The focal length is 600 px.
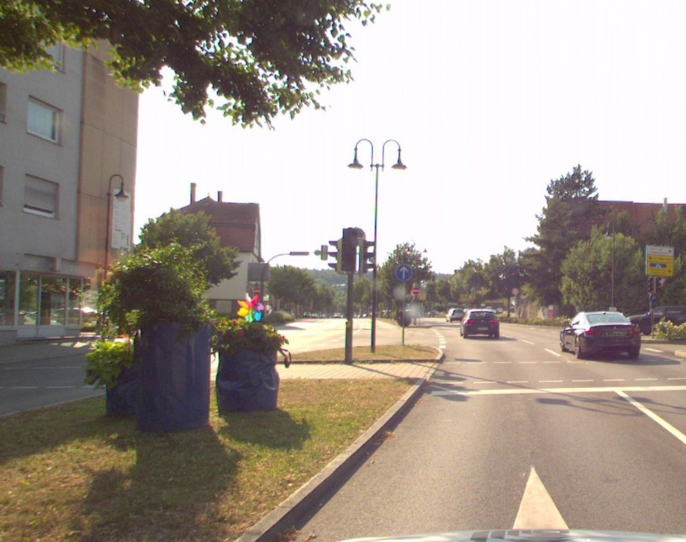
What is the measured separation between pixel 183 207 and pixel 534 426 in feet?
201

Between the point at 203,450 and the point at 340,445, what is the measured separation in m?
1.28

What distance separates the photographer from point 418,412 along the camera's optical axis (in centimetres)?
865

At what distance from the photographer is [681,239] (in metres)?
50.8

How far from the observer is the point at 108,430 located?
7.60 metres

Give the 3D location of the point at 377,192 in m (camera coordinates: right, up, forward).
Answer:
(1.22, 2.41, 19.37)

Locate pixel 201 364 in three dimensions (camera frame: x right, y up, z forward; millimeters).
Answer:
(-1504, -1060, 7560)

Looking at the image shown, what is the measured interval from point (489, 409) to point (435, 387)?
2.62 metres

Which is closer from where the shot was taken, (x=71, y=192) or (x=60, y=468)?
(x=60, y=468)

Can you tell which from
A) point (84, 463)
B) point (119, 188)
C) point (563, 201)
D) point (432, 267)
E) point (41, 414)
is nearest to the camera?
point (84, 463)

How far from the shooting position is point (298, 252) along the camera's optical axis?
5572 cm

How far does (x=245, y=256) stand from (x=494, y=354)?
45989 mm

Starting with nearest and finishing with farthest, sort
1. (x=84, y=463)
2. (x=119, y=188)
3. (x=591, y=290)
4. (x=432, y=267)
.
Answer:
(x=84, y=463) → (x=119, y=188) → (x=591, y=290) → (x=432, y=267)

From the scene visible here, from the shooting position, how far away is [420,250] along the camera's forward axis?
2375 inches

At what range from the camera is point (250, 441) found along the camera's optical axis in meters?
6.74

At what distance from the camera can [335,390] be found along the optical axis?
34.7 feet

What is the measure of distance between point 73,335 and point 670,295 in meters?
31.2

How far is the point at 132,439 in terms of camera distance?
7219 mm

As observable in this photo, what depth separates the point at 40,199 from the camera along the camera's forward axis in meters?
25.9

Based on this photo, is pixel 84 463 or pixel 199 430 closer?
pixel 84 463

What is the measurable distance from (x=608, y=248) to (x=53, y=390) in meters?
35.4

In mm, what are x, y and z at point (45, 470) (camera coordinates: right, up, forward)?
(-2434, -1714, 6038)

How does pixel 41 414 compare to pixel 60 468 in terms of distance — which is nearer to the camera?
pixel 60 468
